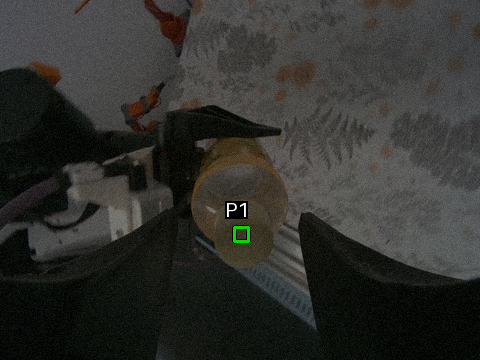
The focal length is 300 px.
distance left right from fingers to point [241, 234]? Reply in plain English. I'd say 2 millimetres to the right.
